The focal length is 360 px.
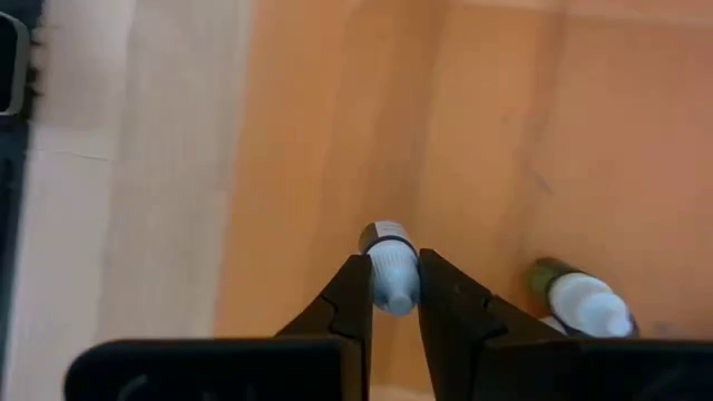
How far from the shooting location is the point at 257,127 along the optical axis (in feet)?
0.524

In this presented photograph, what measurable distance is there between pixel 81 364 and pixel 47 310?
18.9 centimetres

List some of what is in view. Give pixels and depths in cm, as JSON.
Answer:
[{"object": "small food coloring bottle", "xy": [389, 269], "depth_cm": 9.5}]

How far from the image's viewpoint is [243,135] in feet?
0.527

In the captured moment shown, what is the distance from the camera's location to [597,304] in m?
0.124

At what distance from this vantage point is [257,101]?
0.160 m

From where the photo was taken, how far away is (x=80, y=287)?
171mm

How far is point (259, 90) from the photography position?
15.9 cm

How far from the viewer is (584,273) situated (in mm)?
135

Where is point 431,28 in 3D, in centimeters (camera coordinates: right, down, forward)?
(3.1, -7.3, 15.1)

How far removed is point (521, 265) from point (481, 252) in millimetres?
17

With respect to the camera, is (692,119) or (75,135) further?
(75,135)

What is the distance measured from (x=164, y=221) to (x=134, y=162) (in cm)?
3.1

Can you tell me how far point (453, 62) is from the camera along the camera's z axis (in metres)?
0.150

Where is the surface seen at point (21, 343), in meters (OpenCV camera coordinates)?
(-0.164, 0.069, 0.175)

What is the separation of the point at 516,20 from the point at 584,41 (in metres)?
0.028

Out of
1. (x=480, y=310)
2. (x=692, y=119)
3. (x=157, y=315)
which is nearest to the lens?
(x=480, y=310)
